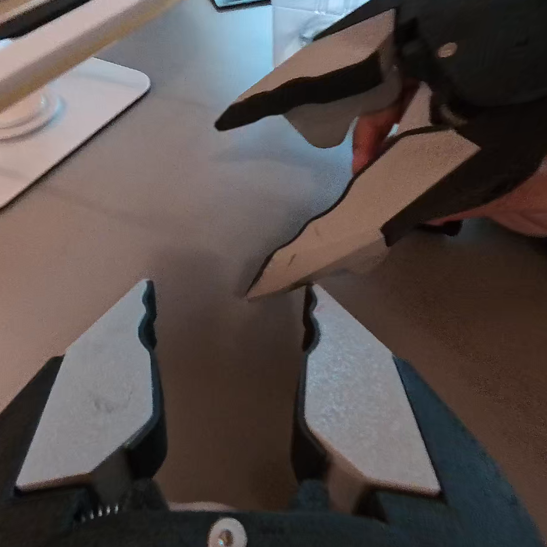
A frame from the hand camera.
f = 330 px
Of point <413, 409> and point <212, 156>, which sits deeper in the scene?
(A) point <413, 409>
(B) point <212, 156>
B
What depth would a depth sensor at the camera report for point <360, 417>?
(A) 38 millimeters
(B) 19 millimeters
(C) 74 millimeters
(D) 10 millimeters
C
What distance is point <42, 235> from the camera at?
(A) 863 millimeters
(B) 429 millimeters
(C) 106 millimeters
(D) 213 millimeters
D
